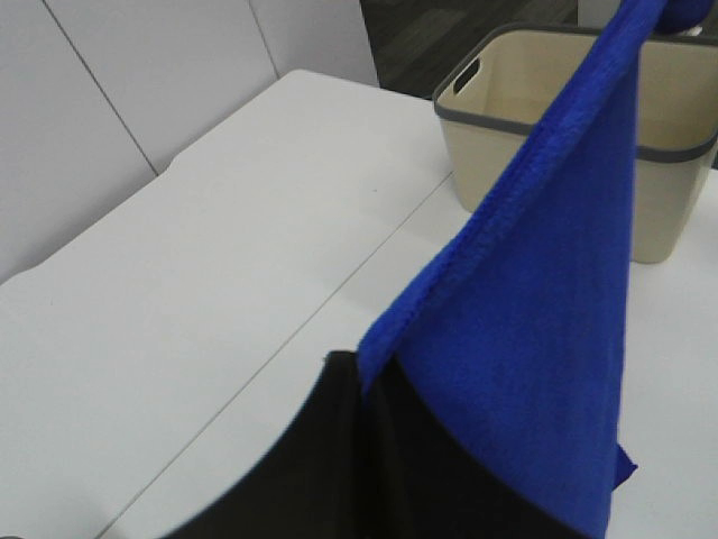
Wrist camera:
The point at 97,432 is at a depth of 78.7 cm.
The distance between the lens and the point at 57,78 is 100.4 cm.
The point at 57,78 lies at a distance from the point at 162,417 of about 64.2 cm.
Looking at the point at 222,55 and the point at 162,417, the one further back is the point at 222,55.
